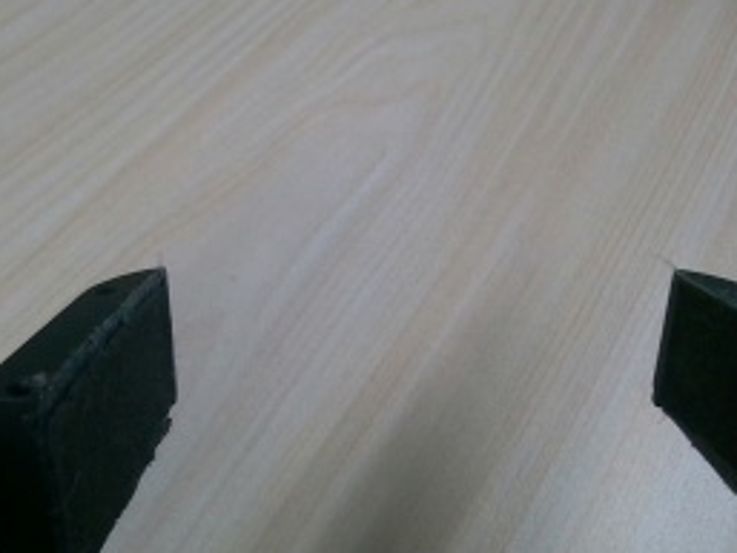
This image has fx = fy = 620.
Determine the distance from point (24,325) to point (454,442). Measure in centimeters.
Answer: 11.3 centimeters.
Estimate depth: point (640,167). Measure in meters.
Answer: 0.192 meters.
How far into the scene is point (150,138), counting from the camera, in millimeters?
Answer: 188 millimeters.
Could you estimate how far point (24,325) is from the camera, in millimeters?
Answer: 158 millimeters.
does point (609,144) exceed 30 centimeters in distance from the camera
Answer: No.
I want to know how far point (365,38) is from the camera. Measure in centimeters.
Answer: 21.2 centimeters.
